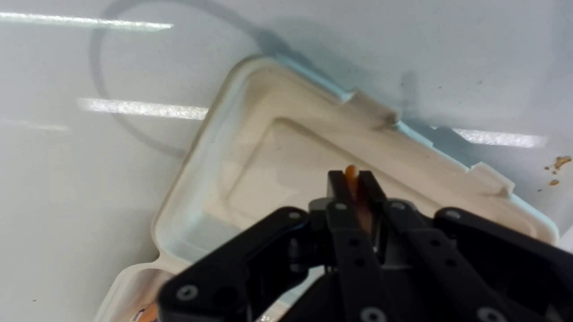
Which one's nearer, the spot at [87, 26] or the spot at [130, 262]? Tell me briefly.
Closer: the spot at [87, 26]
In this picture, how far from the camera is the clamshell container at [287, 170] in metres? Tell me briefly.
It's roughly 0.216 meters from the lens.
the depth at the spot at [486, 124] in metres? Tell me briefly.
Approximately 0.202 meters.
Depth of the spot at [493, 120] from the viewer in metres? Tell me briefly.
Approximately 0.201 meters.
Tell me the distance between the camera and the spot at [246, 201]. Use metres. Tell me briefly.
The camera is 0.229 meters from the spot at [246, 201].
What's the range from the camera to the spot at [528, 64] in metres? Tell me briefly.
Close to 0.185 meters.
